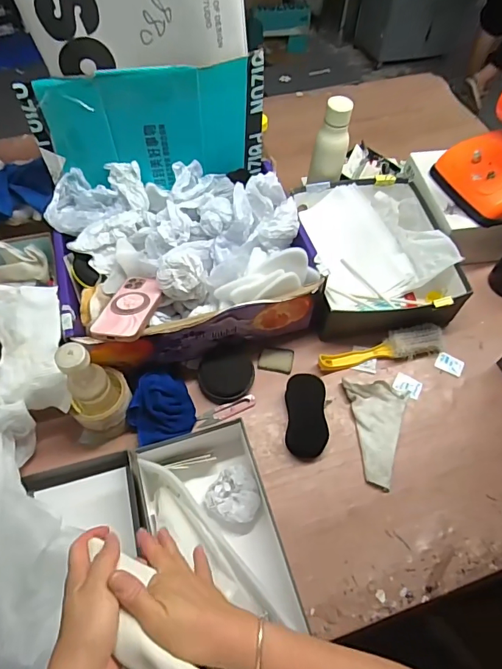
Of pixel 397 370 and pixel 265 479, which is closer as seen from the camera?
pixel 265 479

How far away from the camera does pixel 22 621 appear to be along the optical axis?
48.8 cm

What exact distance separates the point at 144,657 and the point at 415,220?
82.5cm

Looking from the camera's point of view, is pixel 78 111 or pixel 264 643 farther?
pixel 78 111

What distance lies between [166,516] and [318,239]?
591mm

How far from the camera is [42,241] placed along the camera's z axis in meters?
0.787

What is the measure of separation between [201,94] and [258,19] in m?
2.227

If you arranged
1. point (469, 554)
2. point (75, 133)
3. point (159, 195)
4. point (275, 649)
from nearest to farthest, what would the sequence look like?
point (275, 649) < point (469, 554) < point (75, 133) < point (159, 195)

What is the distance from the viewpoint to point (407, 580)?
0.592 meters

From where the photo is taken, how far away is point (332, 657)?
334mm

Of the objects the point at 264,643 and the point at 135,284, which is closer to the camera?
the point at 264,643

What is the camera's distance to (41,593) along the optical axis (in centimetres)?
50.7

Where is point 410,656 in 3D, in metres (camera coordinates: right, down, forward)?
(0.388, 0.781, 1.056)

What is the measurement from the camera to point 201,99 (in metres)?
0.669

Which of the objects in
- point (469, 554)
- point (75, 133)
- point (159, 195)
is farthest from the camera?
point (159, 195)

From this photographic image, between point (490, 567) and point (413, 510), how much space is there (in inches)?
4.70

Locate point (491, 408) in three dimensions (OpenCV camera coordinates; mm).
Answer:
(406, 125, 733)

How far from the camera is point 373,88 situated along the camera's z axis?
1.243 meters

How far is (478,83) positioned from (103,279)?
225.1 centimetres

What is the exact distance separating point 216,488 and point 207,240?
374 millimetres

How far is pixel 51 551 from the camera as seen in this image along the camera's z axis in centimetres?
52.2

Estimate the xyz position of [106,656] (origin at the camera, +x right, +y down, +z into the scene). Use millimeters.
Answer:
(-114, 256, 346)

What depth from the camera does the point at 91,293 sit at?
27.04 inches
